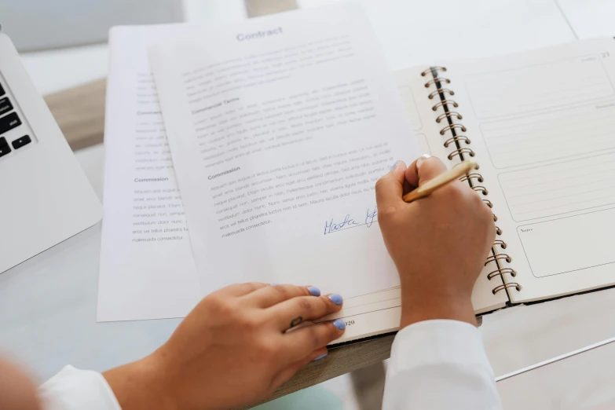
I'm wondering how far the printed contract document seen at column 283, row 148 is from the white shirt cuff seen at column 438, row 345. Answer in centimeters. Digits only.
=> 22
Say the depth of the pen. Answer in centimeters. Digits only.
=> 51
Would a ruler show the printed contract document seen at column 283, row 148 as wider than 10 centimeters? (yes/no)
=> yes
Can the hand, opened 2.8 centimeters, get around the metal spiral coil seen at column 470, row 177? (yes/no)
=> yes
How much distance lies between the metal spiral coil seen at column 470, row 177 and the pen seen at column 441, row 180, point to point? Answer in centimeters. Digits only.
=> 7
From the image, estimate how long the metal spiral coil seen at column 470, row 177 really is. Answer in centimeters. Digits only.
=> 21
